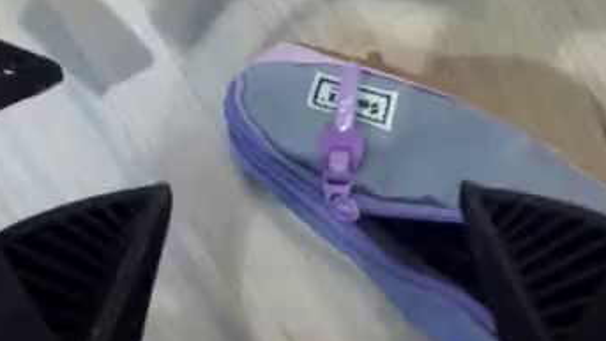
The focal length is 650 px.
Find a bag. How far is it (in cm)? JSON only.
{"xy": [361, 143], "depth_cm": 26.9}
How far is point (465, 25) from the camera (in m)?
0.327
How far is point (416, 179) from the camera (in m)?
0.267
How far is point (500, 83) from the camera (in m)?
0.330
